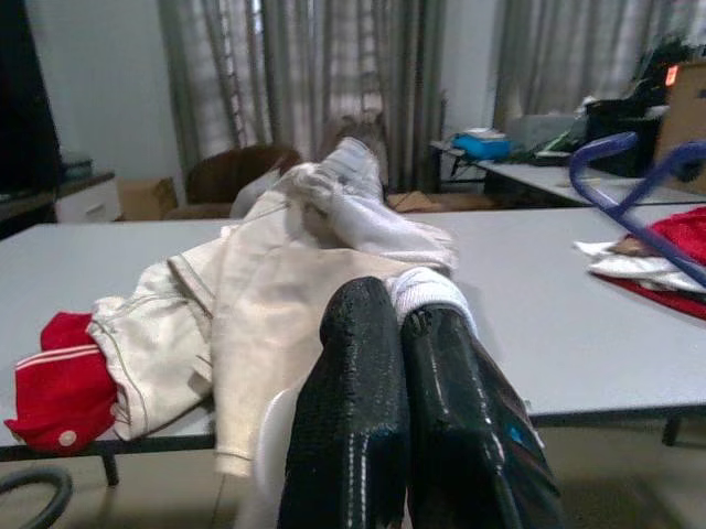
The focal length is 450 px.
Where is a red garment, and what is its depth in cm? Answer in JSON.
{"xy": [64, 386], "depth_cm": 37.0}
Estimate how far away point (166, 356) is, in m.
0.410
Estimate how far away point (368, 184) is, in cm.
42.0
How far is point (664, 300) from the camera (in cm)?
57.3
